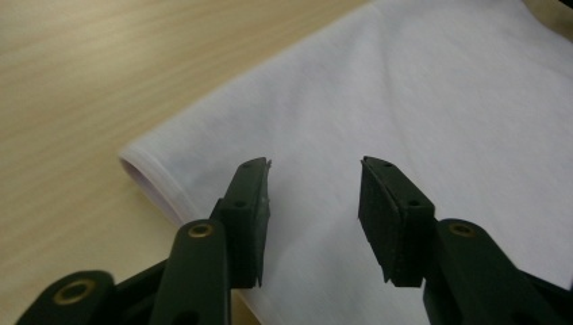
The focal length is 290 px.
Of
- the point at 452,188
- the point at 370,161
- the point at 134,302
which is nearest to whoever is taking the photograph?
the point at 134,302

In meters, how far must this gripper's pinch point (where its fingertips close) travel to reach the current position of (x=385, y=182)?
0.035

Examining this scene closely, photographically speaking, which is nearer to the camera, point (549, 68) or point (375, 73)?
point (375, 73)

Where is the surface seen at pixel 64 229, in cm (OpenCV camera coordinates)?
(-9.0, 2.7, 11.8)

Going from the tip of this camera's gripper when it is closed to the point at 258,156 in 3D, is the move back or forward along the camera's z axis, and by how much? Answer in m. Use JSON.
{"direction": "forward", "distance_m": 0.037}

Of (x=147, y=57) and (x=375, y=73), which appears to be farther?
(x=375, y=73)

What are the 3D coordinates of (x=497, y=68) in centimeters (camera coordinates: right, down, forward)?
(17.9, -8.0, 24.7)

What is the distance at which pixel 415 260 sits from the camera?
0.236ft

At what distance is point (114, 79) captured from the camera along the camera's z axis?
6.19 inches

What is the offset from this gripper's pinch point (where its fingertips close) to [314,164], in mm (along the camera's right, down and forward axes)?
(5, -6, 45)

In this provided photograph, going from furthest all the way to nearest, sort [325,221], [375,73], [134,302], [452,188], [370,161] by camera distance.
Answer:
1. [375,73]
2. [452,188]
3. [325,221]
4. [370,161]
5. [134,302]

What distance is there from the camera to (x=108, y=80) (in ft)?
0.513

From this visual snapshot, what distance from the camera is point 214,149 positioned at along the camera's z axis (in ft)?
0.444

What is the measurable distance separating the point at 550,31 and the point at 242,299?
38.8 centimetres

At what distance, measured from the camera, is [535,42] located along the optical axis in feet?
0.927

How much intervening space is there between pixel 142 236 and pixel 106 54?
10.8 centimetres

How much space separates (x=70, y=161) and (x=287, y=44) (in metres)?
0.145

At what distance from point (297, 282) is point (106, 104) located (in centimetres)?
12.9

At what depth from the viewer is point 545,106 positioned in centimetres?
23.5

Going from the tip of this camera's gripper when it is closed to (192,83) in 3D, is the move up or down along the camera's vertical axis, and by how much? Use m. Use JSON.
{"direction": "up", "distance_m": 0.053}

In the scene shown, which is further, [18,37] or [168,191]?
[18,37]

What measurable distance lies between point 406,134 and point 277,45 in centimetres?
10.4

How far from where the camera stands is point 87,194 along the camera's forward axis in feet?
0.414

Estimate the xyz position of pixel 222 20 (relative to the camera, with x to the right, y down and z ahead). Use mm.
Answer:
(-44, -96, 199)

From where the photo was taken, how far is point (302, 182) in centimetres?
15.2

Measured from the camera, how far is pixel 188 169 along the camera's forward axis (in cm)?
12.2

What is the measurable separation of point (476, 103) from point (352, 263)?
163 mm
